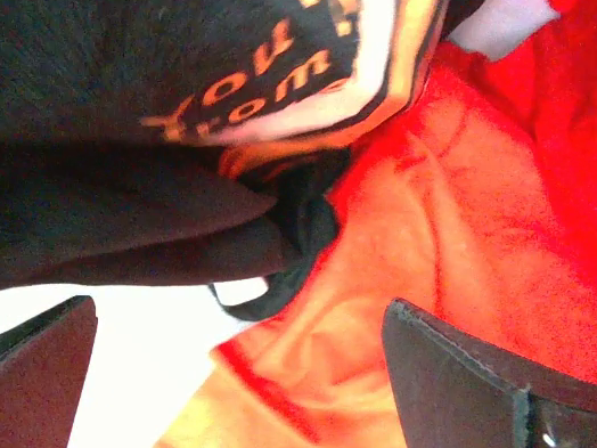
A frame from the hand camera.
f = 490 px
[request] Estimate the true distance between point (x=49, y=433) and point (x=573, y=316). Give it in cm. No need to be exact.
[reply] 26
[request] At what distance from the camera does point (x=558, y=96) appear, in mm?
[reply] 308
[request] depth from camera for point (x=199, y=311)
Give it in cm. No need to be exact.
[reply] 33
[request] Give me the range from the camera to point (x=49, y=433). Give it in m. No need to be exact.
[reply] 0.11
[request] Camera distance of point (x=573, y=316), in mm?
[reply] 274
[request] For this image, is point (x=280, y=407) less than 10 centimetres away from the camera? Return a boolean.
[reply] false
